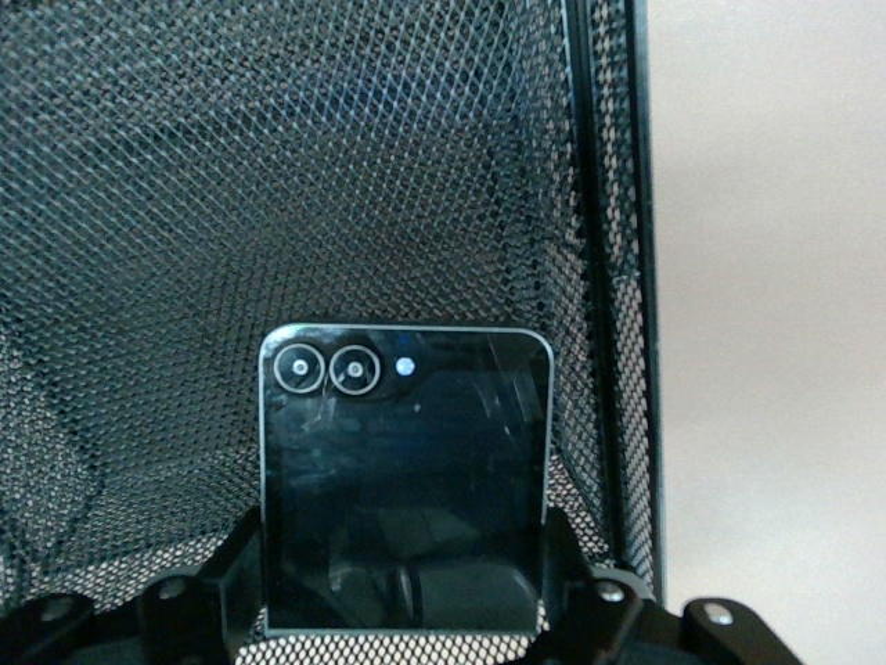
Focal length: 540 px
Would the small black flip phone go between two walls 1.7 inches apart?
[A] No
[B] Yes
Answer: A
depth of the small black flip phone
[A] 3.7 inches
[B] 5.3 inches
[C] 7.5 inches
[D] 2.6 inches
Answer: B
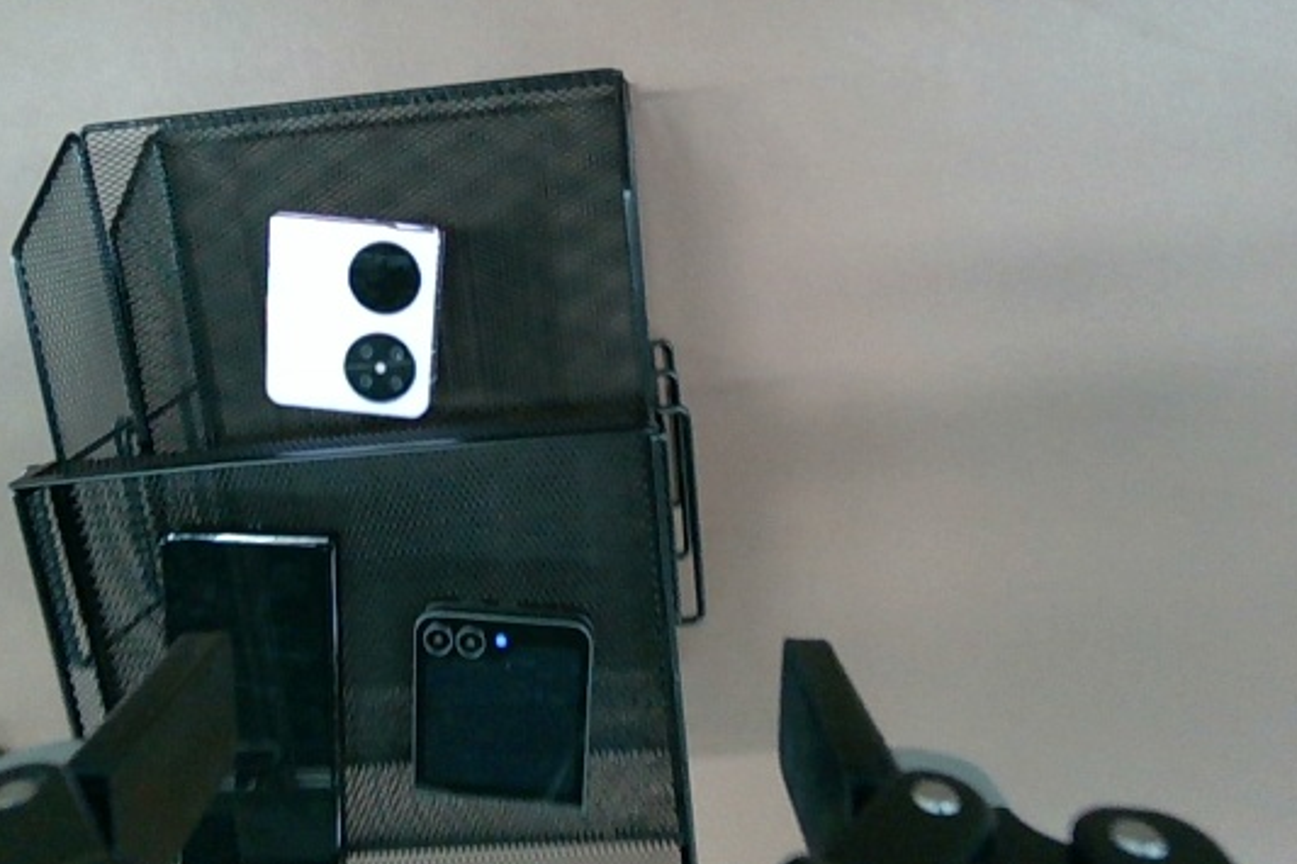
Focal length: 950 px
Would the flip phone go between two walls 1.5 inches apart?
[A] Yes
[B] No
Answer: B
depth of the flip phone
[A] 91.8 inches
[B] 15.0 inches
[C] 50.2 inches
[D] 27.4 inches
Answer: B
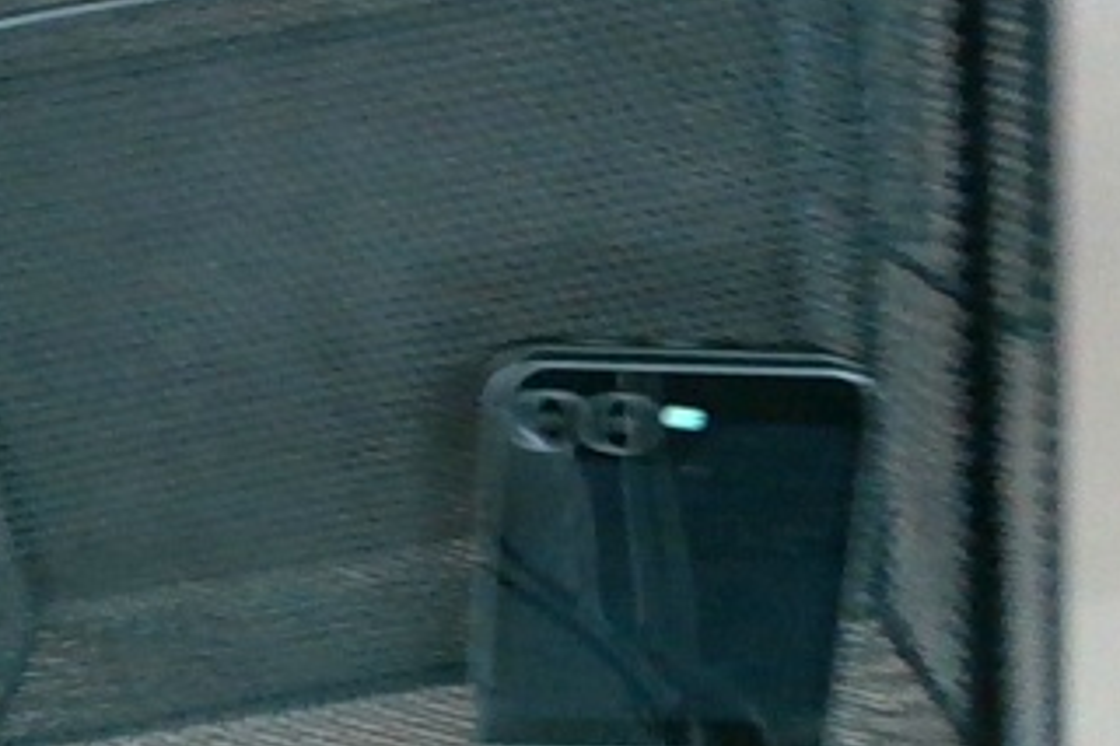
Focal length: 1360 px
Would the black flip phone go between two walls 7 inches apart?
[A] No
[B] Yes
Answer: B
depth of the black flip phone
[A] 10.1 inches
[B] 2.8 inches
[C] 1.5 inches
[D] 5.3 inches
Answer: A
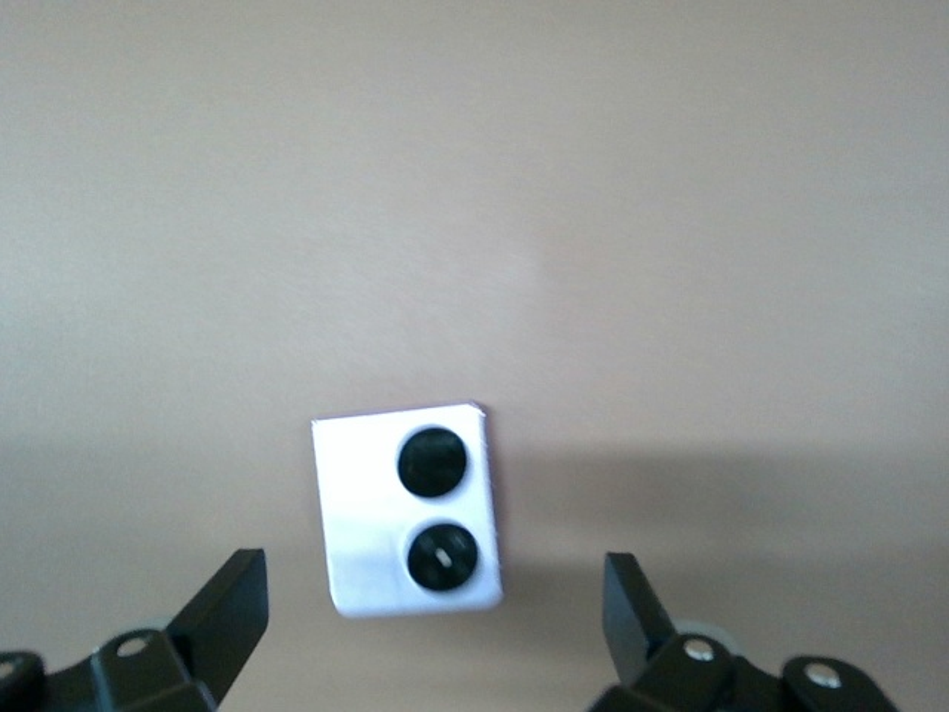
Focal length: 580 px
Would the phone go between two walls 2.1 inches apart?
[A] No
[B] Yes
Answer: A
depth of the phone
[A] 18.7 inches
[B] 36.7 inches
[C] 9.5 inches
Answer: C
